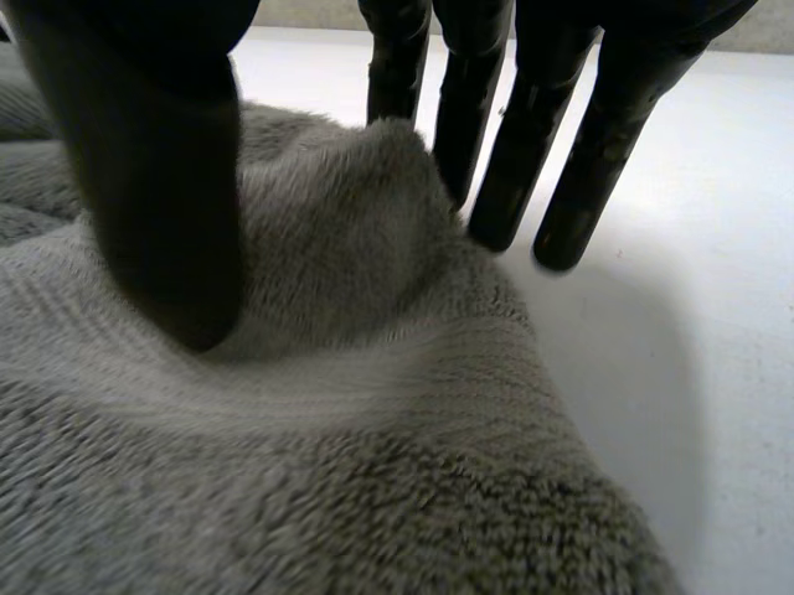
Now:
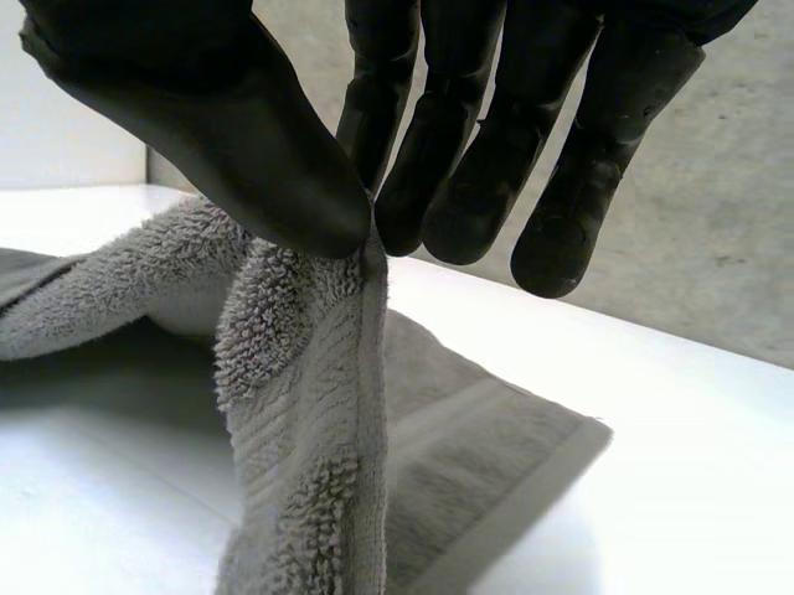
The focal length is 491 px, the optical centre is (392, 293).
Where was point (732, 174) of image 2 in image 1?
out of view
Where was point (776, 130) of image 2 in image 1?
out of view
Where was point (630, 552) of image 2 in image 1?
out of view
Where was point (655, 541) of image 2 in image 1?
out of view
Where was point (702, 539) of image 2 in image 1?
out of view
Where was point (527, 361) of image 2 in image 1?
[744, 105]
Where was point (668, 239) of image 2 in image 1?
out of view
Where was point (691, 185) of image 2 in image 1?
out of view
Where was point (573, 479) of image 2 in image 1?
out of view
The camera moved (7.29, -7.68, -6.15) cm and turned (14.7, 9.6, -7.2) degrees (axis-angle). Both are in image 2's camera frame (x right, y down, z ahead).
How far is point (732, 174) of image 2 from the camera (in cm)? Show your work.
Match in image 1: out of view, so can't triangulate
Depth by eye: about 55.7 cm
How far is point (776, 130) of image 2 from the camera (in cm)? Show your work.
Match in image 1: out of view, so can't triangulate
Depth by eye: about 53.1 cm
